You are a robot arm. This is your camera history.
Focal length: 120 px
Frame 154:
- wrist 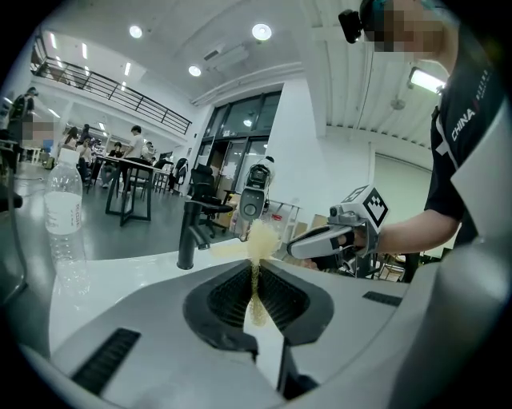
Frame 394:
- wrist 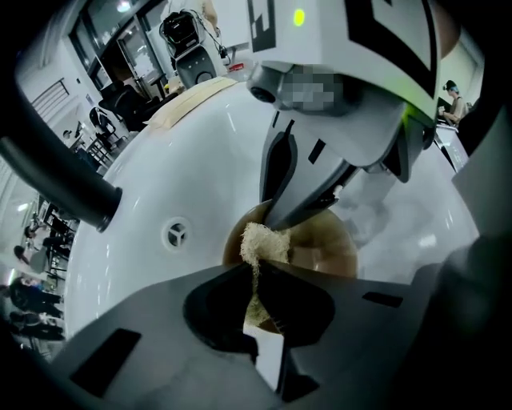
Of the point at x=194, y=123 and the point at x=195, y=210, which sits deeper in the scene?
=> Looks like the point at x=194, y=123.
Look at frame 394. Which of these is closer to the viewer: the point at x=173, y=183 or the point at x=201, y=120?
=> The point at x=173, y=183 is closest.
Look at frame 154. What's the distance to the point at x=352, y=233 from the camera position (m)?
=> I'd say 0.16 meters.
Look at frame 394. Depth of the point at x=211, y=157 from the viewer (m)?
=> The depth is 0.11 meters.
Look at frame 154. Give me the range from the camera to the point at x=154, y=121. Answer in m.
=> Maybe 3.63 meters.
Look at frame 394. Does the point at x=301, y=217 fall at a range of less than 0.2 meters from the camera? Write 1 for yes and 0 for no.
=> 1
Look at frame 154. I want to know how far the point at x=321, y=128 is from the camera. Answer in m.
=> 2.06 meters.
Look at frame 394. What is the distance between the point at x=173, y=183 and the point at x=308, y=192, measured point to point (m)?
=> My estimate is 0.11 meters.
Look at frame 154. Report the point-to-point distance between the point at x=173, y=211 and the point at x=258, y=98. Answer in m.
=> Approximately 4.80 meters.
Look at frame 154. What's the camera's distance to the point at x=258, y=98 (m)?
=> Close to 3.77 meters.
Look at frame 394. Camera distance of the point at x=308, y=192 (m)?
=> Depth: 0.08 meters.
